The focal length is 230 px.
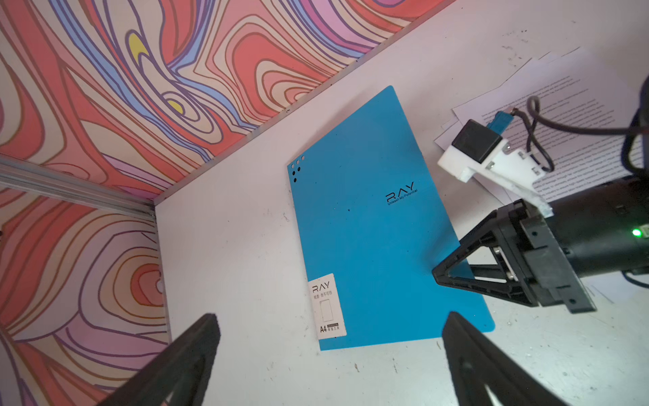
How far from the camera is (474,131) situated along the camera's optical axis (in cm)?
20.0

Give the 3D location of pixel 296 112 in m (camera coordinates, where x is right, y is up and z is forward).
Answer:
(-0.066, 0.185, 0.515)

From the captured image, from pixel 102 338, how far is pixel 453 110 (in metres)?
0.736

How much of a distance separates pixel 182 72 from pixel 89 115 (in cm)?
17.3

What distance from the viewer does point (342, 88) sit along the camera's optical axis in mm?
495

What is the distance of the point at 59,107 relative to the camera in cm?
37.1

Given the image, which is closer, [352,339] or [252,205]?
[352,339]

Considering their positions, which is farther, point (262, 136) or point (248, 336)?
point (262, 136)

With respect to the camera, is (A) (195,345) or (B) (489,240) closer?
(A) (195,345)

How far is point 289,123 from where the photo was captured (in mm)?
513

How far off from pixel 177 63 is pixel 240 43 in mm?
113

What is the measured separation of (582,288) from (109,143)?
2.249 feet

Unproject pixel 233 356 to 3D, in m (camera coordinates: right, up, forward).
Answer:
(-0.163, -0.258, 0.401)

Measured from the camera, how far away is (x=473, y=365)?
0.248 feet

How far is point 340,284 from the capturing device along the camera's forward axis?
0.357 m

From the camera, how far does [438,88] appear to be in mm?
428

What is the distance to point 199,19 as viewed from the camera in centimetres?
36.0
